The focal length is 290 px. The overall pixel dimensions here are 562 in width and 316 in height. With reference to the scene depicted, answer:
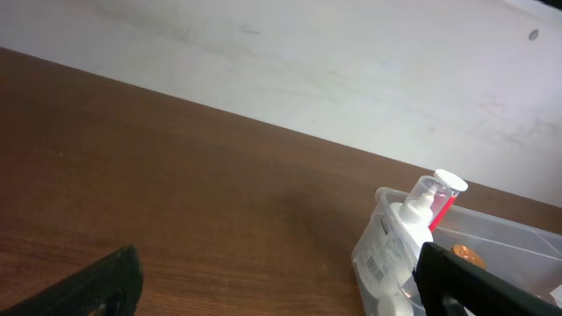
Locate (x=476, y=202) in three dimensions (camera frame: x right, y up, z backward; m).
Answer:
(0.440, -0.099, -0.639)

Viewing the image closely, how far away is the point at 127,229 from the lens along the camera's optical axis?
289mm

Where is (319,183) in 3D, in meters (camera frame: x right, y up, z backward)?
(0.063, -0.043, -0.485)

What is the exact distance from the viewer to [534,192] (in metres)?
0.758

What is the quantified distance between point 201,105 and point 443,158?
58.2 centimetres

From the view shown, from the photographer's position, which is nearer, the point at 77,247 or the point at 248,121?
the point at 77,247

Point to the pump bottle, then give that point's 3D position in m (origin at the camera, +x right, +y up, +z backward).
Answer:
(413,211), at (0.125, -0.050, -0.271)

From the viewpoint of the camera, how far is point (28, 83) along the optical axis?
0.460m

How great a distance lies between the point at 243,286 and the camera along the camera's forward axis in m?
0.275

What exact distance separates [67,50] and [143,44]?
14.7cm

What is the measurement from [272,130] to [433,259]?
530 mm

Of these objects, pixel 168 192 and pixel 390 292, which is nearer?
pixel 390 292

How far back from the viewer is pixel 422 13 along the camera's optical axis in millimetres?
530

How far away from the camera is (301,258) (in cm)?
33.2

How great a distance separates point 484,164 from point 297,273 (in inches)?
25.14

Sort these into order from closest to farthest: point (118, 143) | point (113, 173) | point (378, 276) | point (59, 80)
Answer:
point (378, 276), point (113, 173), point (118, 143), point (59, 80)

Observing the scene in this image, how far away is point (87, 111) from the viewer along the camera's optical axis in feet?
1.463

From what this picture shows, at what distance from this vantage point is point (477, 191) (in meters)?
0.694
